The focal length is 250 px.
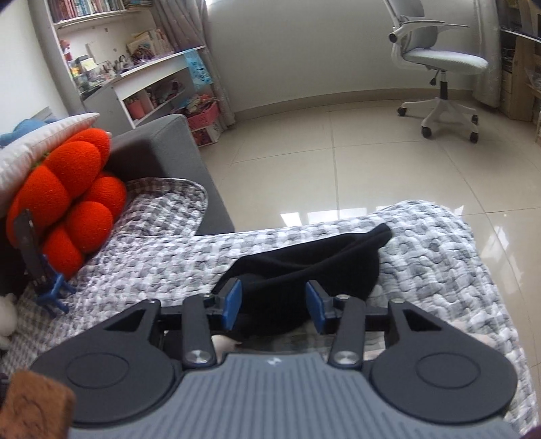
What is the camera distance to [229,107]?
70.68 inches

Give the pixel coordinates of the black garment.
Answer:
(305, 266)

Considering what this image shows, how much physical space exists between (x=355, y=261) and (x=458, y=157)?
1.190m

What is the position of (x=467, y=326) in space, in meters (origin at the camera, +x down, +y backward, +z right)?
(0.100, -0.175, 0.192)

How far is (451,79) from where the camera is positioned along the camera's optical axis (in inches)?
52.98

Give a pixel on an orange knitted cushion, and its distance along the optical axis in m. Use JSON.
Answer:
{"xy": [67, 199], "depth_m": 0.396}

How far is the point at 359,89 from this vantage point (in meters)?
1.648

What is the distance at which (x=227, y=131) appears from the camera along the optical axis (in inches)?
73.73

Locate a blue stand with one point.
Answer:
(54, 291)

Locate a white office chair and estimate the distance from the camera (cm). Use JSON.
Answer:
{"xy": [439, 64], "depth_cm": 85.0}

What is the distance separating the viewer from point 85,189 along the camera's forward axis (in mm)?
449

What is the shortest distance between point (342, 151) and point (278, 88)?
0.902m

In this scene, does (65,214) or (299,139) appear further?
(299,139)

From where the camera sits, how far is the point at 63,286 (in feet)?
1.208

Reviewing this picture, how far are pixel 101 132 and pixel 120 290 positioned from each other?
1.353 ft

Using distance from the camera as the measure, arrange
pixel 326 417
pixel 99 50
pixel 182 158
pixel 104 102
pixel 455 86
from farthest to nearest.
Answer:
pixel 455 86
pixel 99 50
pixel 104 102
pixel 182 158
pixel 326 417

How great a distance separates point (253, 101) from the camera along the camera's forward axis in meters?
1.837

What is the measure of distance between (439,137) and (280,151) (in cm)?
93.1

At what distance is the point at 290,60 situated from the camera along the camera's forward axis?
157.4 cm

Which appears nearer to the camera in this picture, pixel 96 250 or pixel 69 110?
pixel 96 250

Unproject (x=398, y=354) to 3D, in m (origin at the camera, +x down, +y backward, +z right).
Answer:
(0.034, -0.054, 0.033)
